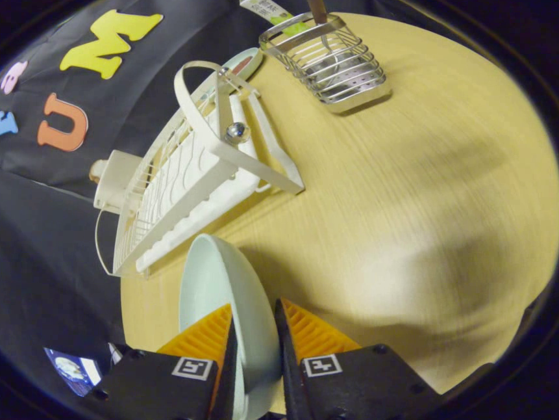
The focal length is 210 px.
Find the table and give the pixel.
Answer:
(419,196)

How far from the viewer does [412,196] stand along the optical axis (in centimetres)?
12.6

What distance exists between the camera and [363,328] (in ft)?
0.36

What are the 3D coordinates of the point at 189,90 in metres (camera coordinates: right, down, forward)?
(-0.295, -0.488, 0.567)

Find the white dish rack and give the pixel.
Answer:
[198, 176]

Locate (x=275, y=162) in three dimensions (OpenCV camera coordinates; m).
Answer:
(-0.003, -0.058, 0.218)

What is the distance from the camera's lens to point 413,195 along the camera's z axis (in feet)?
0.41

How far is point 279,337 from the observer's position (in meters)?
0.09

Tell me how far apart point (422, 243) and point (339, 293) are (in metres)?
0.07

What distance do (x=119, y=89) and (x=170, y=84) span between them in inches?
7.74

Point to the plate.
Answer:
(224,293)

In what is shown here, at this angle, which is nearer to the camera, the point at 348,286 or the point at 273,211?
the point at 348,286

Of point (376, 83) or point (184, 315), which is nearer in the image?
point (376, 83)

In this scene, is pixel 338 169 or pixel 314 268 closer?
pixel 314 268

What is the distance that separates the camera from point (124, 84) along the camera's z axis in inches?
16.99

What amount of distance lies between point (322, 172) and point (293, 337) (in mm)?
149

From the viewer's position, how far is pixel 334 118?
0.643 feet

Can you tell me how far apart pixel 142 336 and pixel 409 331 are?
0.57 metres

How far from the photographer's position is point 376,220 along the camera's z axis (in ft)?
0.45

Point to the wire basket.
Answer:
(331,62)

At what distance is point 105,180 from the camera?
43.4cm
